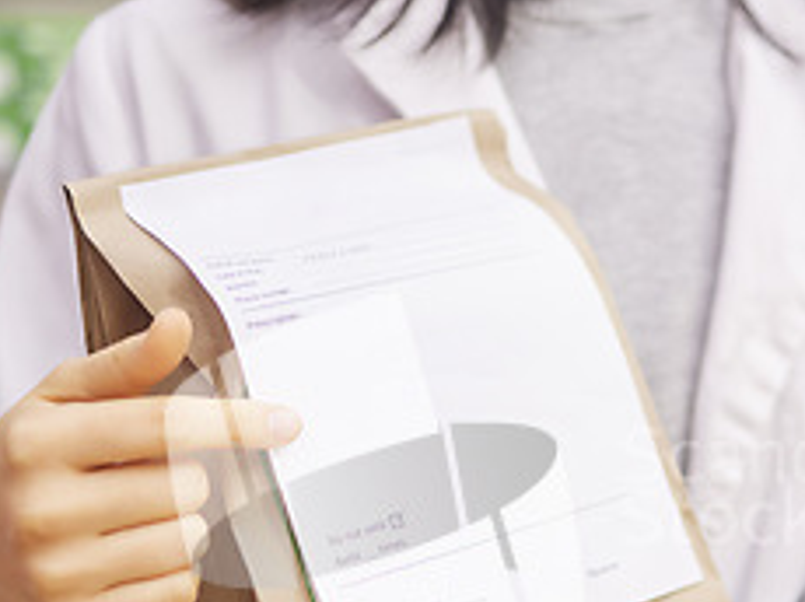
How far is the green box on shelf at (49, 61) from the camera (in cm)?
269.9
